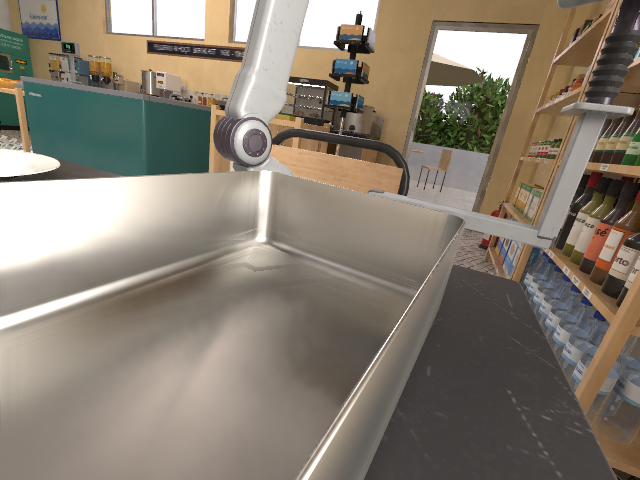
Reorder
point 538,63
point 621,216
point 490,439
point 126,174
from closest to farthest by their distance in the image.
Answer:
point 490,439 < point 621,216 < point 126,174 < point 538,63

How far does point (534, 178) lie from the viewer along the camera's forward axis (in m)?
3.33

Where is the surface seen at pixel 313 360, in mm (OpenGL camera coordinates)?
(-3, -57, -149)

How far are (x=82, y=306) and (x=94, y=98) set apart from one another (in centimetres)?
231.4

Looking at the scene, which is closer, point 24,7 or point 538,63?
point 538,63

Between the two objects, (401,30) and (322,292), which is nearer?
(322,292)

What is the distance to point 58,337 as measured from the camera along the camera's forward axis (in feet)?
0.46

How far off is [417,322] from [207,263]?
6.66 inches

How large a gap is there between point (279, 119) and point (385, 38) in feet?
9.38

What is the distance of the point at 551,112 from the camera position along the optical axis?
2.21m

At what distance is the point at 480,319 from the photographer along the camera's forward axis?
214mm

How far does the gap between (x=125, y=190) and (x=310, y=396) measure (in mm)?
139

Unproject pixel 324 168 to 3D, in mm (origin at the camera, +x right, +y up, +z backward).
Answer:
(11, 177, -789)

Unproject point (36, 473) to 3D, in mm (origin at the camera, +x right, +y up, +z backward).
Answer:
(-79, -65, -89)

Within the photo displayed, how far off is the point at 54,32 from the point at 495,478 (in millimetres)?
7878

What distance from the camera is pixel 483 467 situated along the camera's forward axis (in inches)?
4.44

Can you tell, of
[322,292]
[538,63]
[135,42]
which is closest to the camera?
[322,292]

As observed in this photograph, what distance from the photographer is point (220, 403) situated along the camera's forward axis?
4.71 inches

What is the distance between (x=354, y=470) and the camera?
2.82 inches

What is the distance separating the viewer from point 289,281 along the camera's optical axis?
0.726ft

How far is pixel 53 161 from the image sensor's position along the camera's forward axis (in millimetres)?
400

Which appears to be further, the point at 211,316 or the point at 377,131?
the point at 377,131

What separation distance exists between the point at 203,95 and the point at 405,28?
2.87 m
